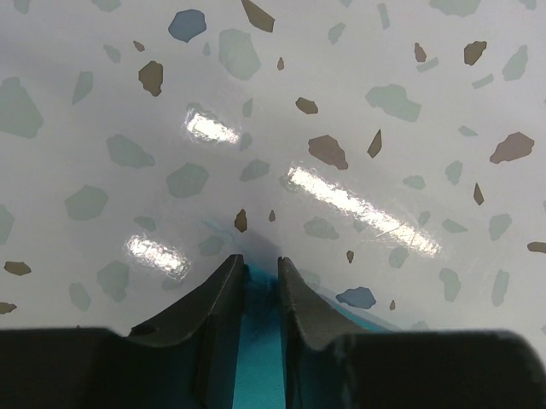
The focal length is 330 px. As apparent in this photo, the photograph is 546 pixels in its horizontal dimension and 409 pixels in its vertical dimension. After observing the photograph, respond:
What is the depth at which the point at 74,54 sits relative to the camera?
0.447 ft

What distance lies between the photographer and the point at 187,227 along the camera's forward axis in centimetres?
15.1

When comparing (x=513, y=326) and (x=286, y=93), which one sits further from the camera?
(x=513, y=326)

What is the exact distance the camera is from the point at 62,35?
0.135m

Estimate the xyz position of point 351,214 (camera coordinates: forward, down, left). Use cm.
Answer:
(15.6, 0.3, -3.4)

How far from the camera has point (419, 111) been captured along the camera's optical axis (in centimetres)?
15.1

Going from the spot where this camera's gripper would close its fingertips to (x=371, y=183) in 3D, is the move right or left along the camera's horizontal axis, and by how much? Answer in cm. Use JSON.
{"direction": "right", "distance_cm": 5.1}

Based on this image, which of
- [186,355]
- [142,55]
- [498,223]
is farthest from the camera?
[498,223]

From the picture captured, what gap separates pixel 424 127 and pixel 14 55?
0.178m

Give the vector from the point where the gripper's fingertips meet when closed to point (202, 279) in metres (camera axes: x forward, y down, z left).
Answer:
(0.007, 0.009, 0.027)

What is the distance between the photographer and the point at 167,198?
14.8cm

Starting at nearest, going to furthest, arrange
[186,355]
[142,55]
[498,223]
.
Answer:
1. [186,355]
2. [142,55]
3. [498,223]

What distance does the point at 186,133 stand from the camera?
5.69 inches

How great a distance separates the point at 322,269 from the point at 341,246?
1.4 centimetres

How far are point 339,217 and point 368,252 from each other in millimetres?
23

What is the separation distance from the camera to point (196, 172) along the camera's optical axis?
14.7 cm

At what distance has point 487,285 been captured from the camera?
16.7cm

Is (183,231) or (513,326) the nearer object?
(183,231)

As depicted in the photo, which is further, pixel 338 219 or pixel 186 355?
pixel 338 219

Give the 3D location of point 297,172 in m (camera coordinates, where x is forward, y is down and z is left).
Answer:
(0.151, -0.016, -0.008)

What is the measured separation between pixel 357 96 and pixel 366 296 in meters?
0.094

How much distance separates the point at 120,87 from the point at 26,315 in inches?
4.44

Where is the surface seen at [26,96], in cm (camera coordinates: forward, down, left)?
(13.7, -4.6, 10.5)

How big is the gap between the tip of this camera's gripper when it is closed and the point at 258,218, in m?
0.020

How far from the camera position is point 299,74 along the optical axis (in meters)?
0.144

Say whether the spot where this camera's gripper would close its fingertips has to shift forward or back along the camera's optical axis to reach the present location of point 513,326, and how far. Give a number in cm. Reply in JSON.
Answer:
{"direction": "forward", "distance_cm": 2.4}

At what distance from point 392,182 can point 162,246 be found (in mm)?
110
